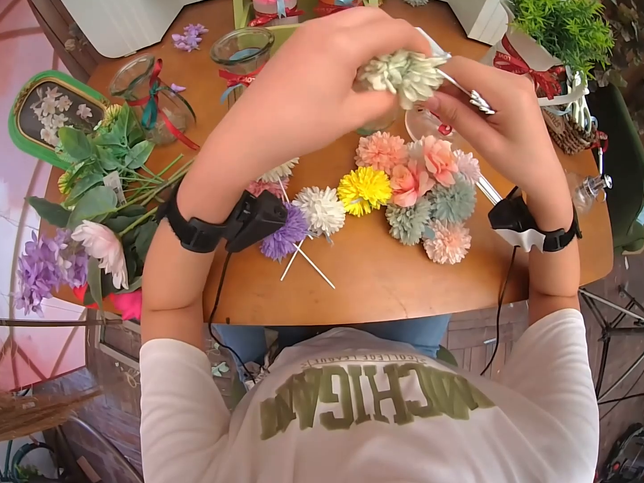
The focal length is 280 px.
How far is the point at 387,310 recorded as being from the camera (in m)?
0.33

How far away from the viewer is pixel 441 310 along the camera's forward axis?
1.090ft

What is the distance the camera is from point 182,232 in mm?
185

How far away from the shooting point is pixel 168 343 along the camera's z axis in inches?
8.06

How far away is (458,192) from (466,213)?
0.102 feet

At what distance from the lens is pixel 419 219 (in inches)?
11.77

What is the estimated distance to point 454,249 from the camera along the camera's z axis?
301 mm

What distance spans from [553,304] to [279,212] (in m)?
0.37

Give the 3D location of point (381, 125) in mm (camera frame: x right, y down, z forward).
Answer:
(79, -158, 341)

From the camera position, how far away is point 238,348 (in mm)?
557

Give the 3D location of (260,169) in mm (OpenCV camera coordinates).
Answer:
(-37, -43, 158)

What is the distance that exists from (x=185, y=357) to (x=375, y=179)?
0.27 meters

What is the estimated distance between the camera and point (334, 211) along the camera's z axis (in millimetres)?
315

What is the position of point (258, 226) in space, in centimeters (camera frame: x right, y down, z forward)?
(-5.1, -1.2, 21.7)

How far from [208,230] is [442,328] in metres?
0.55

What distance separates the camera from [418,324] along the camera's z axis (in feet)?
1.69

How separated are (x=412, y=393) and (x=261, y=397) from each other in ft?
0.51

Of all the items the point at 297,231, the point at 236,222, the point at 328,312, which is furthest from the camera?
the point at 328,312

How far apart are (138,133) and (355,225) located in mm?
385

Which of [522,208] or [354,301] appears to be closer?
[522,208]

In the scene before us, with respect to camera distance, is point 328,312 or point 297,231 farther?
point 328,312

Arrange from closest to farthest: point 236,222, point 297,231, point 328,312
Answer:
point 236,222 → point 297,231 → point 328,312
